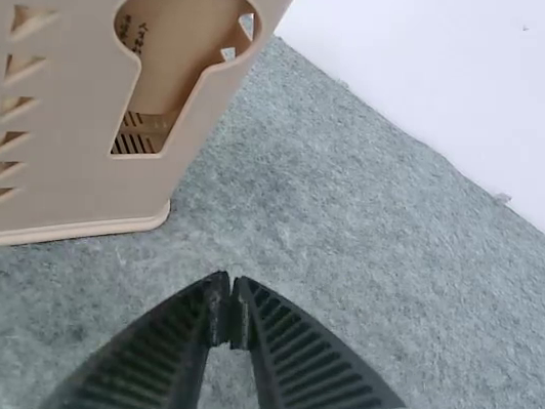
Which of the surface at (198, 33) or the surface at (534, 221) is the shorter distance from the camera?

surface at (198, 33)

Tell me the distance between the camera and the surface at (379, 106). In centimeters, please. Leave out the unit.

42.8

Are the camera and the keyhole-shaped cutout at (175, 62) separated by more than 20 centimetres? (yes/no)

no

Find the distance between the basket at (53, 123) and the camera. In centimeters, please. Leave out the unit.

14.4

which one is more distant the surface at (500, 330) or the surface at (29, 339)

surface at (500, 330)

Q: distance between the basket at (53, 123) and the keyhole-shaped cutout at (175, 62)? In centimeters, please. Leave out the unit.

4.3

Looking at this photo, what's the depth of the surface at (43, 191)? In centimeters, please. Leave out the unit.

17.1

